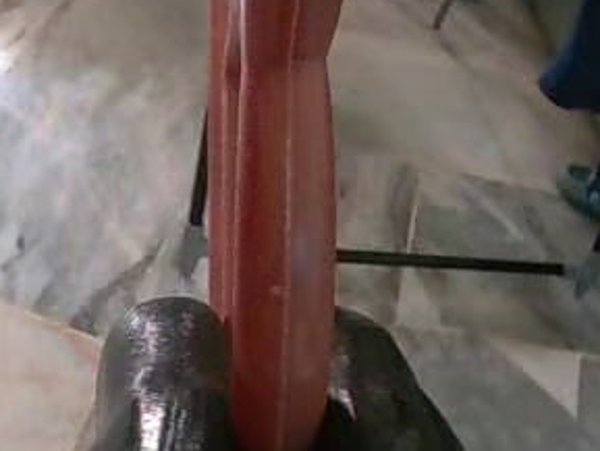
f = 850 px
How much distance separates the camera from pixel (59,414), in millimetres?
824 mm
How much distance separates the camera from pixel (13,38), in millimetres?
1191 mm
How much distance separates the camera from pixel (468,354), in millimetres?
1048 mm
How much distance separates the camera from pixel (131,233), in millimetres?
1013 mm
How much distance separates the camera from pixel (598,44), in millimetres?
634 mm
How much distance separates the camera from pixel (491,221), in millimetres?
1235 mm
